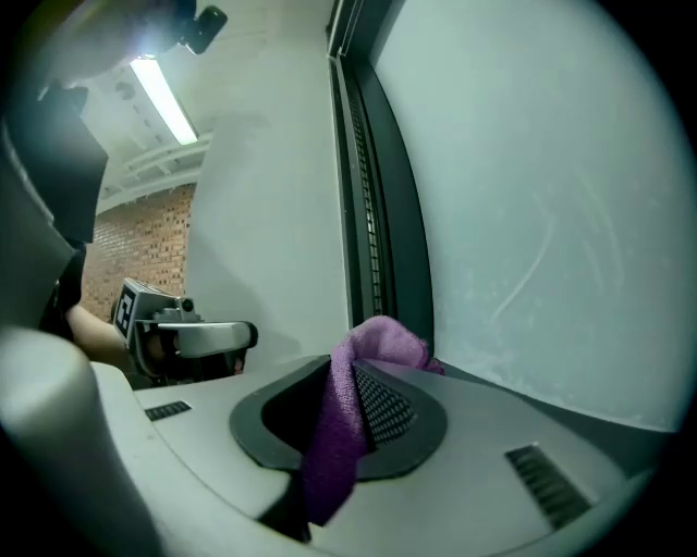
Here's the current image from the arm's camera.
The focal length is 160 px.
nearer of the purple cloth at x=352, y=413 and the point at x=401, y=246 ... the purple cloth at x=352, y=413
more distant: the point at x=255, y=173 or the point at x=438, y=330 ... the point at x=255, y=173
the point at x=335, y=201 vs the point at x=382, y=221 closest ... the point at x=382, y=221
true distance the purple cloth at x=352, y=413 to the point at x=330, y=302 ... 20.7 cm
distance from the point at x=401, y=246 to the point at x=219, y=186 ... 37.8 cm
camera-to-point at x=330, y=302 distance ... 28.5 cm
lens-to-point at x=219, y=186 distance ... 26.7 cm
